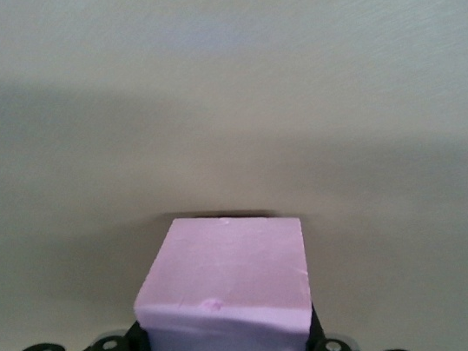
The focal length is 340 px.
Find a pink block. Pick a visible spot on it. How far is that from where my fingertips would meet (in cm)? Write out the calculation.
Where the fingertips would meet: at (232, 323), depth ≈ 16.4 cm
Pink block: at (222, 303), depth ≈ 11.3 cm
Forward = object depth − fingertip depth = 11.3 − 16.4 = -5.1 cm
Right of the fingertips ≈ 0.0 cm
Down from the fingertips ≈ -2.6 cm
Total distance = √(forward² + right² + down²) = √((-5.1)² + 0.0² + (-2.6)²) = 5.7 cm
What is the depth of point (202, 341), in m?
0.119
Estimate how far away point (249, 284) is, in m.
0.120
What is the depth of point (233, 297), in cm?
11.5
